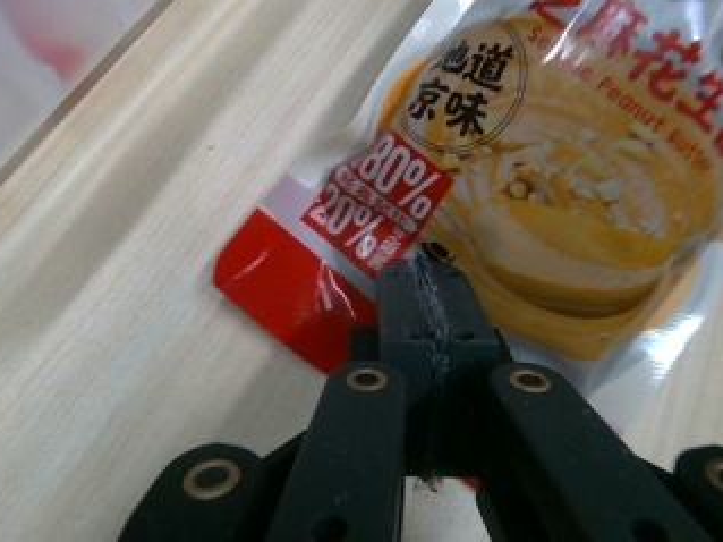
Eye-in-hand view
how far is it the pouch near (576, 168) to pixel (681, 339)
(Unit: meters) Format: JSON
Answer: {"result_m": 0.058}
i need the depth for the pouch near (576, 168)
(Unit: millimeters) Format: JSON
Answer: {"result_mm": 111}
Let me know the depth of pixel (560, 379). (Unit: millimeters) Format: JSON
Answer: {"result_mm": 69}
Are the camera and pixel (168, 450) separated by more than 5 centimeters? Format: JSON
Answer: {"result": true}
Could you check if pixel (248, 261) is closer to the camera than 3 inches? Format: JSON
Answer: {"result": false}
